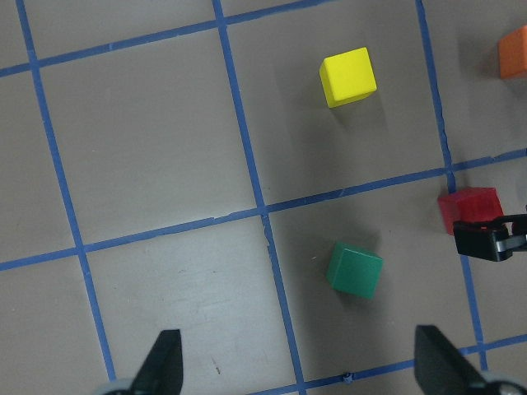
Prompt: In gripper coordinates, how is the red block near (473, 205) offset from the fingertips?
Response: Right by 8.9 in / up by 0.8 in / forward by 11.0 in

Prompt: What is the up/down distance the TCP must travel in the tool frame to align with the yellow cube near (347, 73)?
Response: Up by 6.7 in

Prompt: How far are the fingers' ends from the green cube near (354, 271)?
Response: ~11.6 in

Prompt: Would the yellow cube near (347, 73) remain out ahead of the end effector after it moves 5 in forward?
Response: Yes

